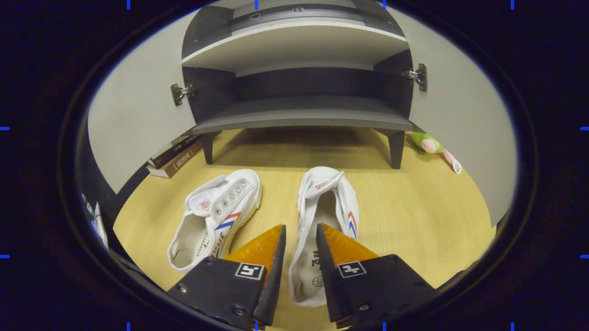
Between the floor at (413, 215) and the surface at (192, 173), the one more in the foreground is the floor at (413, 215).
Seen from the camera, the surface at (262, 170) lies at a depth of 37.9cm.
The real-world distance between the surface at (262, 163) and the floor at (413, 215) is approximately 38.8cm.
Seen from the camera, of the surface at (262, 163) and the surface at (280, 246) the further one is the surface at (262, 163).
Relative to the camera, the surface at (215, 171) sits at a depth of 41.0cm.
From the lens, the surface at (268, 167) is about 38.4cm away.
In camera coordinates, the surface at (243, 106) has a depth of 42.6cm.
